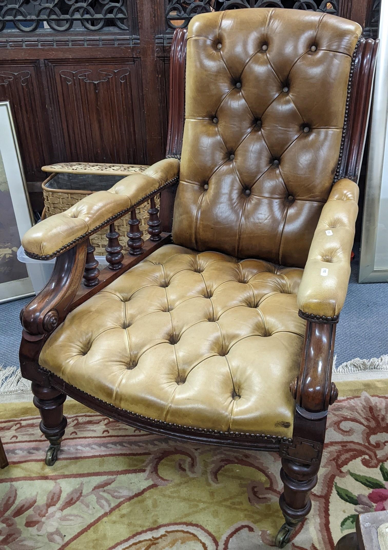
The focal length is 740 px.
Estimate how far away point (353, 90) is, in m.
1.707
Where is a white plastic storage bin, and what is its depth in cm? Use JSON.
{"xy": [44, 268], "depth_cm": 228.2}
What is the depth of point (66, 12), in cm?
234.3
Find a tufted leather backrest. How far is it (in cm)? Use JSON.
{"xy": [261, 129], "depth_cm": 178.0}
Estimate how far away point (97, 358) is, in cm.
150.6
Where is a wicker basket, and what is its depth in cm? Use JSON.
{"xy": [86, 184], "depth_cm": 241.0}
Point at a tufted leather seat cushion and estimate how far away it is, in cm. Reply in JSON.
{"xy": [189, 341], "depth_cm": 152.3}
